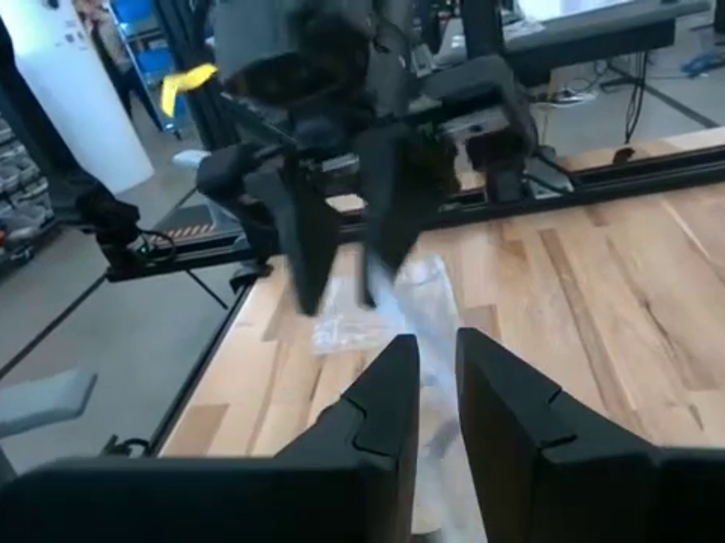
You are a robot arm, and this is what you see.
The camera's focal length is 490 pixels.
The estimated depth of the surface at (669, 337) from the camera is 0.409 m.
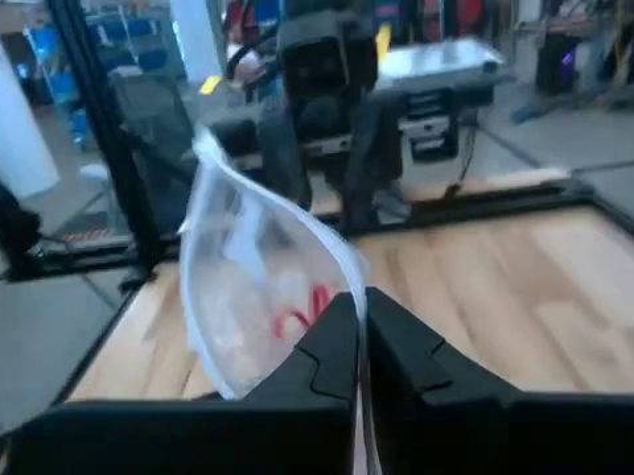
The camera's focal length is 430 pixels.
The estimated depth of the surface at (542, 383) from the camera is 0.399 m.
